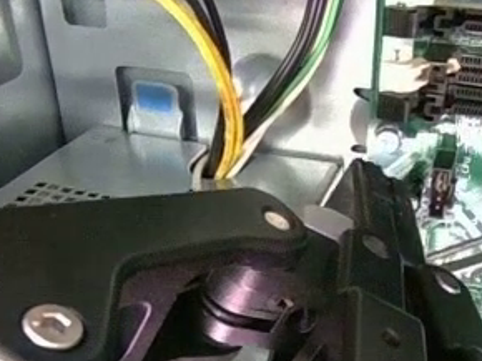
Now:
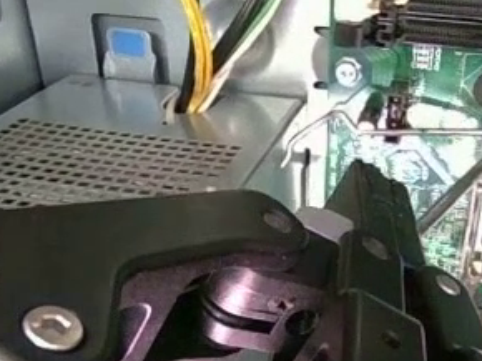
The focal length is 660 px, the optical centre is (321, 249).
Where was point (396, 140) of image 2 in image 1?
[440, 213]
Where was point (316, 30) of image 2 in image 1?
[356, 92]
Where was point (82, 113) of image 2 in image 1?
[104, 171]
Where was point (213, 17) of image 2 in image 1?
[245, 74]
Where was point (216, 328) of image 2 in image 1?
moved
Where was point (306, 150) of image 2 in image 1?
hidden
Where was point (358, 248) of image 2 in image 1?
on the gripper
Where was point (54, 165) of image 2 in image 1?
hidden
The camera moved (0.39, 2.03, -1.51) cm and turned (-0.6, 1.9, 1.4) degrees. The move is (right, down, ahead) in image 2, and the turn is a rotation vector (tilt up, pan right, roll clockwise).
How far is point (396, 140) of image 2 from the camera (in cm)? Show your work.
In image 1: (440, 213)
Lens distortion: small
With the camera's turn undone = (440, 213) rotated by (0.6, -1.9, -1.4) degrees = (417, 204)
Shift in y = 204 - 140 = 64 px
Pixels from centre = 204 - 249 = -45 px
Depth = (focal length × move down - pixels from centre × move ahead) / shift = (660 × 2.03 - (-45) × (-1.51)) / 64 = (1339.8 - 67.95) / 64 = 1271.85 / 64 = 19.9 cm
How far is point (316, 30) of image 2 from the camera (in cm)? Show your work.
In image 1: (356, 92)
Lens distortion: small
With the camera's turn undone = (356, 92) rotated by (0.6, -1.9, -1.4) degrees = (330, 84)
Shift in y = 84 - 30 = 54 px
Pixels from centre = 84 - 249 = -165 px
Depth = (focal length × move down - pixels from centre × move ahead) / shift = (660 × 2.03 - (-165) × (-1.51)) / 54 = (1339.8 - 249.15) / 54 = 1090.65 / 54 = 20.2 cm
